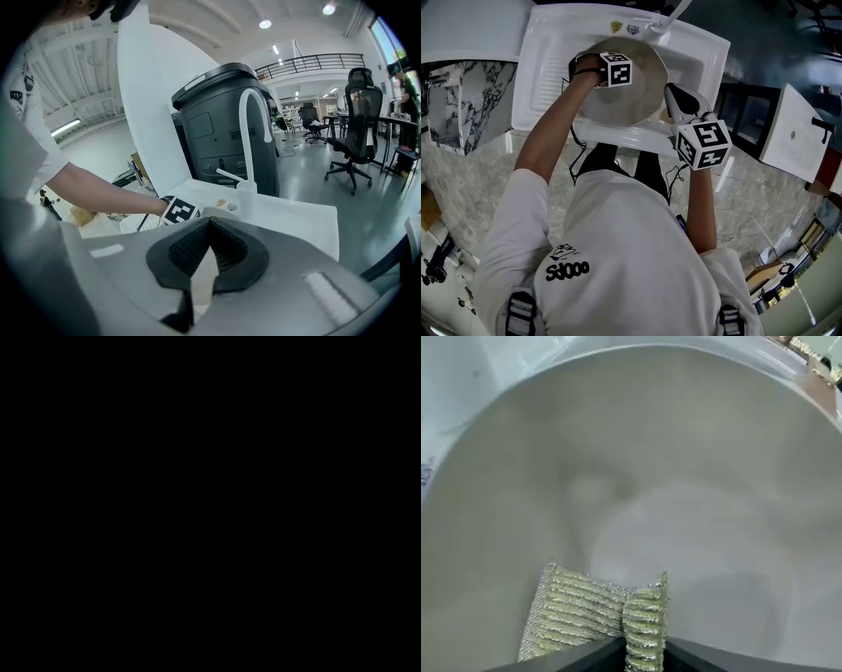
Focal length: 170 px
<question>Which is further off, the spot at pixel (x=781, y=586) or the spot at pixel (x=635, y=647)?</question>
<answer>The spot at pixel (x=781, y=586).</answer>
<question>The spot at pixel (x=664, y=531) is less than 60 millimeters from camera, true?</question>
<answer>No.</answer>
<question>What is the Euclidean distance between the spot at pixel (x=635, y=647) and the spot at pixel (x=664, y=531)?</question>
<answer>85 millimeters.</answer>
